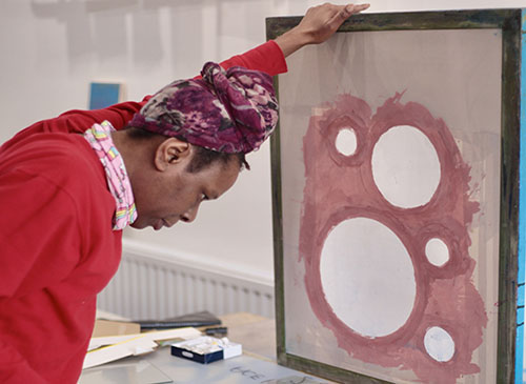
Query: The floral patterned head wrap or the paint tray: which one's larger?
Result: The floral patterned head wrap.
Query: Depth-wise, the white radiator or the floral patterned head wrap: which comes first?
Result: The floral patterned head wrap.
